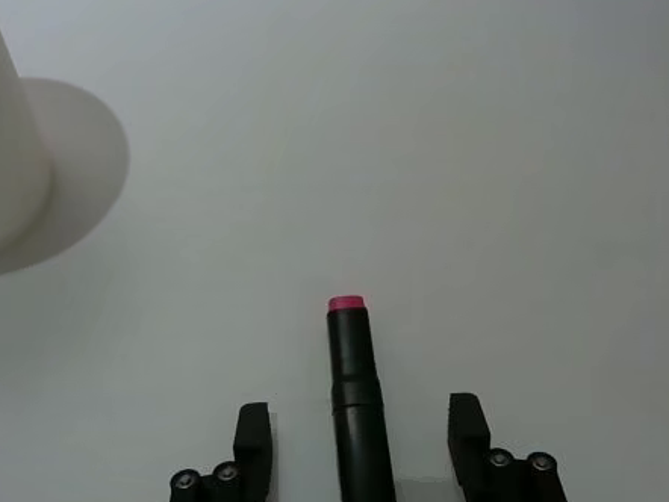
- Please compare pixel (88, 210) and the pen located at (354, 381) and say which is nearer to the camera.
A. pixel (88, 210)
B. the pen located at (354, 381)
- B.
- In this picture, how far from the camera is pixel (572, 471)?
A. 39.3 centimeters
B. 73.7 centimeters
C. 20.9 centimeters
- C.
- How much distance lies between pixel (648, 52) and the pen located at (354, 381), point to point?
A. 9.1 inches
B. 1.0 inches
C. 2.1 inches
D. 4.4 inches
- A.
